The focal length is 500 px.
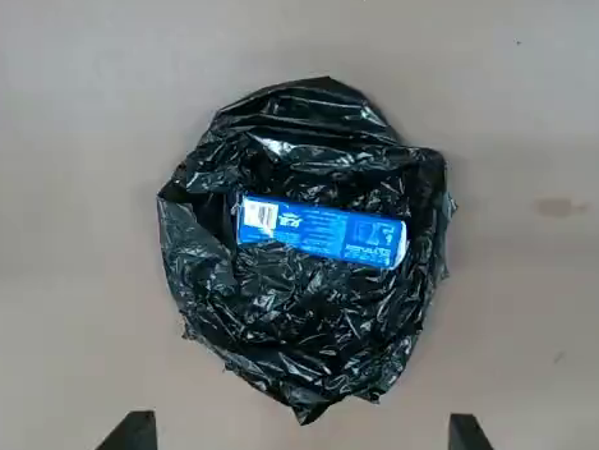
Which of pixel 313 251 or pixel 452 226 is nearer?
pixel 313 251

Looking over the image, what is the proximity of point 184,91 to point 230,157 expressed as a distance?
0.10 m

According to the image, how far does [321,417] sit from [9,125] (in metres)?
0.52

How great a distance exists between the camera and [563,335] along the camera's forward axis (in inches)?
24.23

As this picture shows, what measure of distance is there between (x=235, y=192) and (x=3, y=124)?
277 millimetres

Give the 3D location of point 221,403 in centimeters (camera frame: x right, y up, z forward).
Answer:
(-10.5, -24.1, 66.1)

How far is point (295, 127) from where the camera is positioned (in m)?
0.54

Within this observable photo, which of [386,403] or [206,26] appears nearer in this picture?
[206,26]

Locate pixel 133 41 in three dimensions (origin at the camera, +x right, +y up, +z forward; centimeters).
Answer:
(-17.7, 19.6, 55.8)

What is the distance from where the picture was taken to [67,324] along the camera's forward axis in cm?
64.4

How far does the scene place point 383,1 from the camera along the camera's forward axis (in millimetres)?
535

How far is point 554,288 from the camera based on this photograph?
60.1cm

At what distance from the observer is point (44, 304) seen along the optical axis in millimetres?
639

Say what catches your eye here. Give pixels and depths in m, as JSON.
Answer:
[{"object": "black bag", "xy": [304, 330], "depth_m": 0.621}, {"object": "blue pack", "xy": [321, 229], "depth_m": 0.533}]

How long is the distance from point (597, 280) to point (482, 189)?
195 mm

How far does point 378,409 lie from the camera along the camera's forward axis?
65.3 cm

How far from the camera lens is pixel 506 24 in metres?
0.53

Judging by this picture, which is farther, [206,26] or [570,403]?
[570,403]
